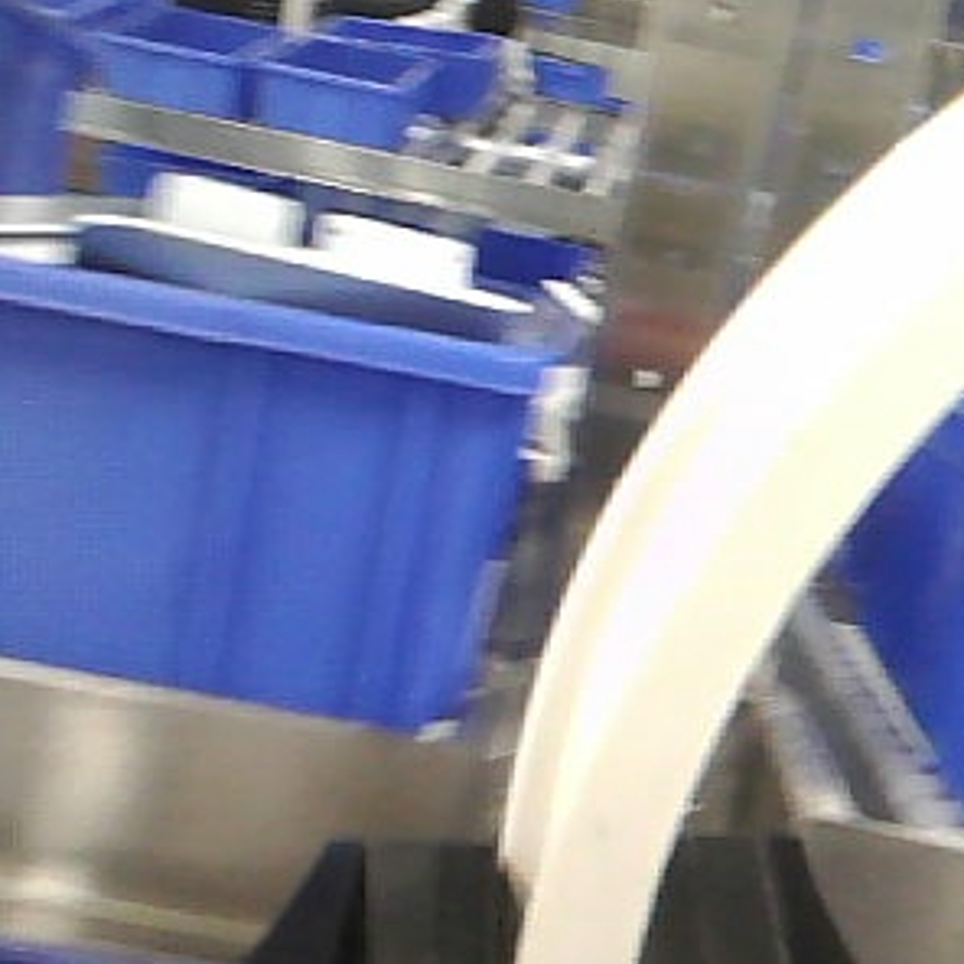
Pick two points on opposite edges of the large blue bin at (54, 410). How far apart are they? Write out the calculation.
Physical span ≈ 14.8 cm
Edge pixels: (9, 652), (81, 271)
Span in the image = √((81 - 9)² + (652 - 271)²) = 388 px
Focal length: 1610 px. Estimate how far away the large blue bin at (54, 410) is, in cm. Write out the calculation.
Depth = focal length · physical span / span in the image = 1610 · 14.8 / 388 = 61.4 cm
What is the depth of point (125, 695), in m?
0.59
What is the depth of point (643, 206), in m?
0.68
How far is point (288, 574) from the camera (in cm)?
60.0
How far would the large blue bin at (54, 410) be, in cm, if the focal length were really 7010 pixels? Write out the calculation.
Depth = focal length · physical span / span in the image = 7010 · 14.8 / 388 = 267.4 cm
